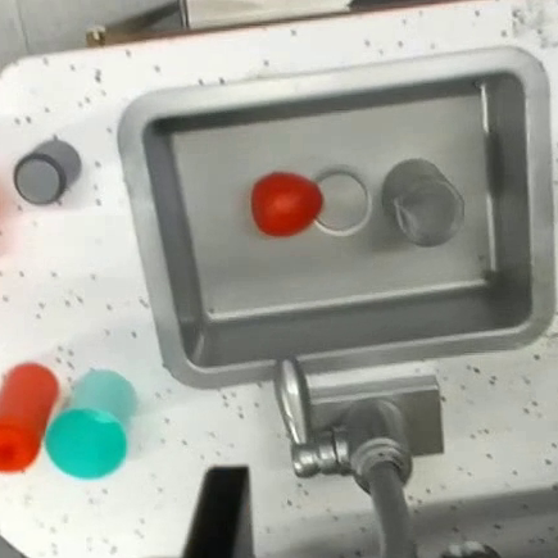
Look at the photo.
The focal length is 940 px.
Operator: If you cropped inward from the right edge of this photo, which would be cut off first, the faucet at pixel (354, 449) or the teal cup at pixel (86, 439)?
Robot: The faucet
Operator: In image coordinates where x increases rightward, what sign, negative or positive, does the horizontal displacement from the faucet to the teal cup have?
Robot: Negative
